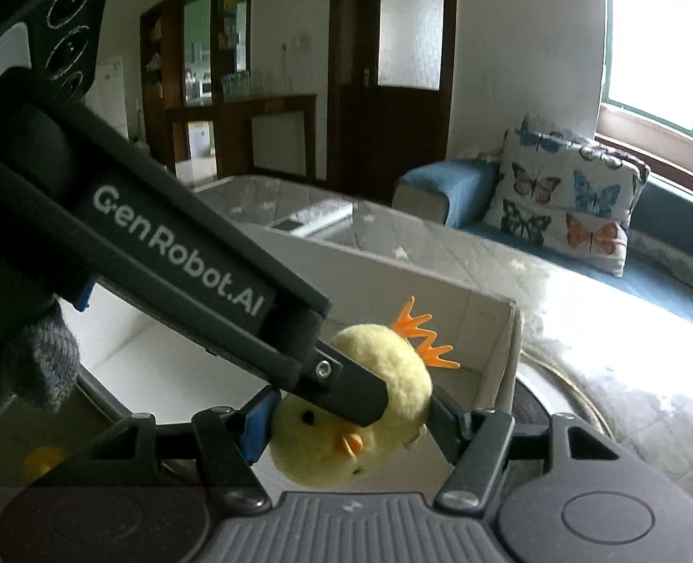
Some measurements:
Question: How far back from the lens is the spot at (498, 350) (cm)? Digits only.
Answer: 23.2

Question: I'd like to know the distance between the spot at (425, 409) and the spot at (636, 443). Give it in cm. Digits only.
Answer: 21.5

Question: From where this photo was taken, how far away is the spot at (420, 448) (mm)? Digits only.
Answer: 202

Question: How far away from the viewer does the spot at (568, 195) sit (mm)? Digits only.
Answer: 1196

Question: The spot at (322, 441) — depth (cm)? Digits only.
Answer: 11.2

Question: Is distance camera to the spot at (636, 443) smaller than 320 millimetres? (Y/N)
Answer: Y.

